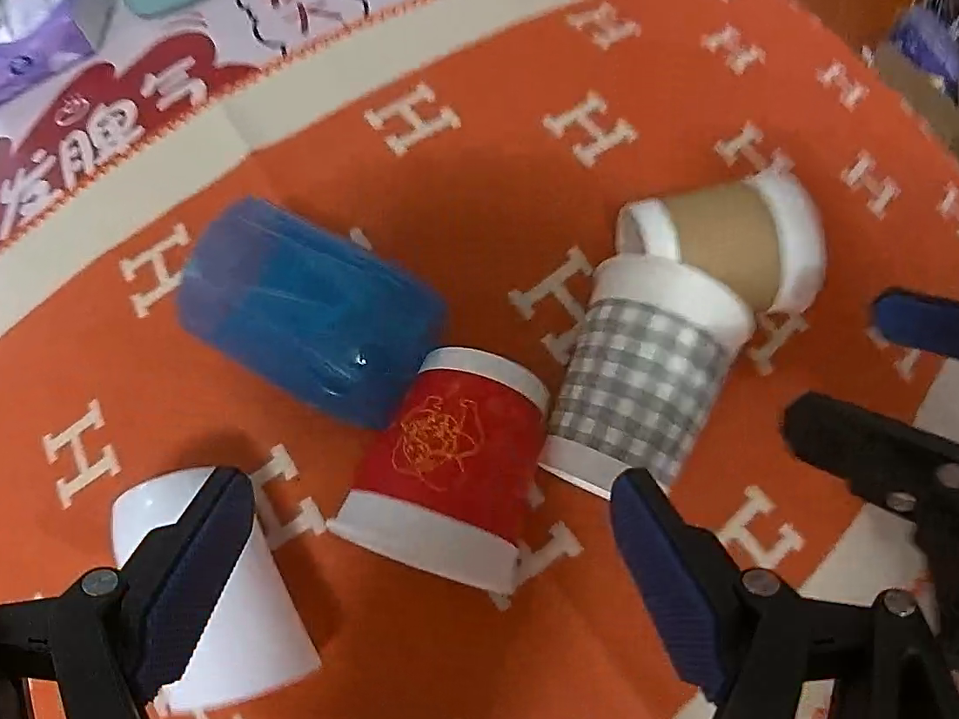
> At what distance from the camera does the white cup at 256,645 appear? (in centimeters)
16.4 centimeters.
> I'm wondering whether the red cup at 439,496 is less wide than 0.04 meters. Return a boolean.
False
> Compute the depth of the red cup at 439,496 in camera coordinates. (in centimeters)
16.8 centimeters.
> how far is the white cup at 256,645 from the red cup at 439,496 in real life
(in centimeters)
9.2 centimeters.
